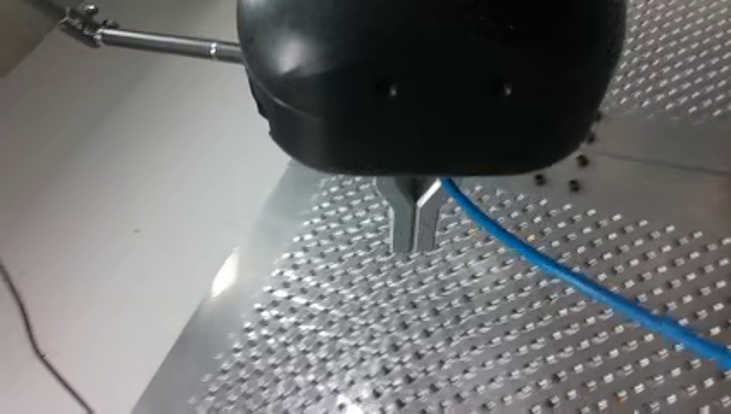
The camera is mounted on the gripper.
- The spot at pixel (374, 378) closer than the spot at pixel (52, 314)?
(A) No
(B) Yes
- B
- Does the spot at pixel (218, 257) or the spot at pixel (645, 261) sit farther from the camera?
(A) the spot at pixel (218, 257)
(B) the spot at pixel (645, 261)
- A
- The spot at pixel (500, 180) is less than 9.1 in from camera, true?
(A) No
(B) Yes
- A
